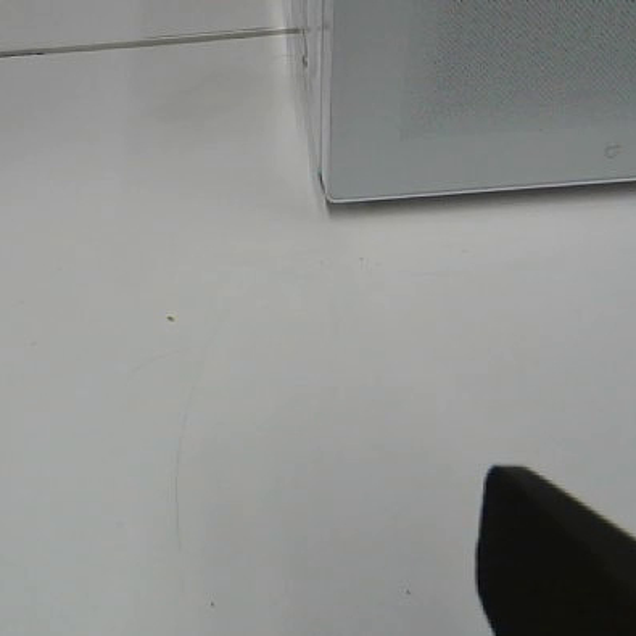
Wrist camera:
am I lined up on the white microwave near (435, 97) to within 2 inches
no

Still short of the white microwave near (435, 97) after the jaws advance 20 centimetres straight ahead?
yes

